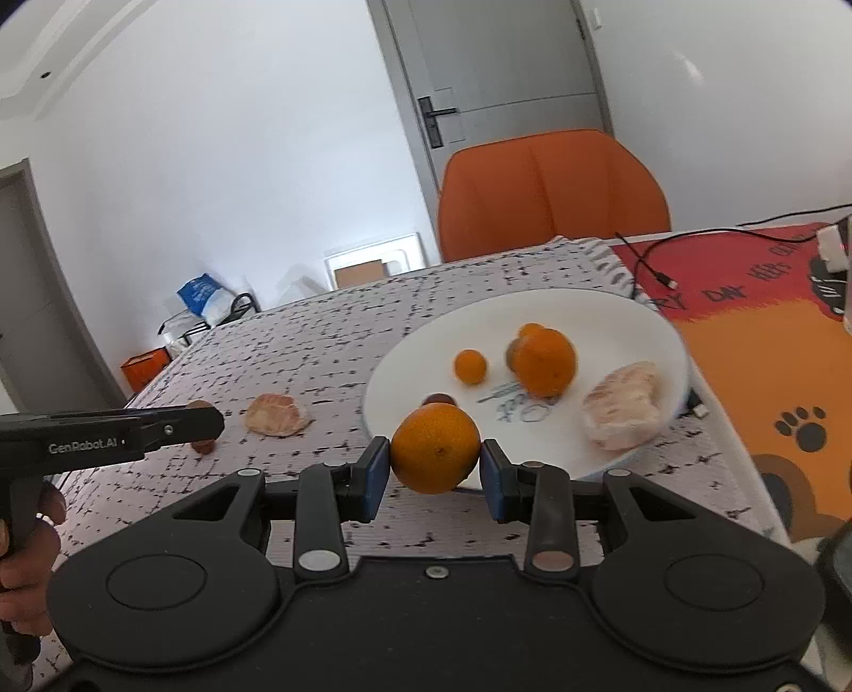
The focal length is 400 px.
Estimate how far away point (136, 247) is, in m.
1.82
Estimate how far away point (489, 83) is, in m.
1.39
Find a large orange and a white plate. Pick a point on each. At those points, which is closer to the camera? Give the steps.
Large orange: at (436, 443), depth: about 12.8 cm
White plate: at (613, 332), depth: about 26.7 cm
Comparison: 12.8 < 26.7
Closer to the camera: large orange
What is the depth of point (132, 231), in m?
1.77
